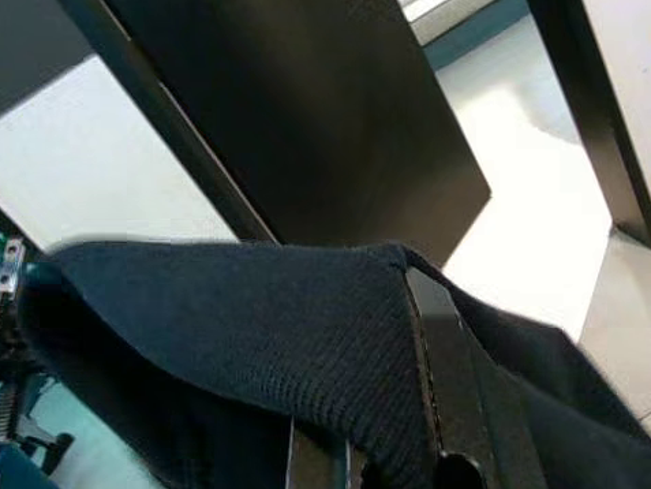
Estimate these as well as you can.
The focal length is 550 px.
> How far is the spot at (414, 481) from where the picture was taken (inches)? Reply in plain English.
Measured from the camera, the spot at (414, 481) is 2.5 in away.
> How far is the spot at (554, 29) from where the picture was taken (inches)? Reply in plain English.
Measured from the camera, the spot at (554, 29) is 42.1 in away.
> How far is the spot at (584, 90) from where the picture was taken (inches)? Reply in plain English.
Measured from the camera, the spot at (584, 90) is 43.5 in away.
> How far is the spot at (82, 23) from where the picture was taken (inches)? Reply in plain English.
Measured from the camera, the spot at (82, 23) is 33.3 in away.
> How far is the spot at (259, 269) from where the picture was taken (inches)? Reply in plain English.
Measured from the camera, the spot at (259, 269) is 3.9 in away.
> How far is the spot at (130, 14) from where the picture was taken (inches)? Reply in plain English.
Measured from the camera, the spot at (130, 14) is 36.0 in away.
